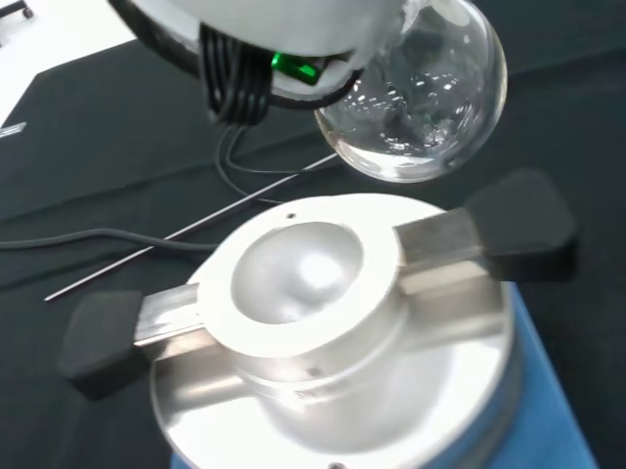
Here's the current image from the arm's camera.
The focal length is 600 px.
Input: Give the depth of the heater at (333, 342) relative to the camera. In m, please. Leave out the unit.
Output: 0.188
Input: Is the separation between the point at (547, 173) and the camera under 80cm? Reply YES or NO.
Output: YES
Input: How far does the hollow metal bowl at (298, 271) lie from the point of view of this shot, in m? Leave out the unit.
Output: 0.228
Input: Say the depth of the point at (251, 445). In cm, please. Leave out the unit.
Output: 20.1
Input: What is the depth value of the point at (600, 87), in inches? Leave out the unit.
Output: 17.2
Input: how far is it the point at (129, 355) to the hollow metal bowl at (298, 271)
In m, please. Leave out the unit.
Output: 0.069
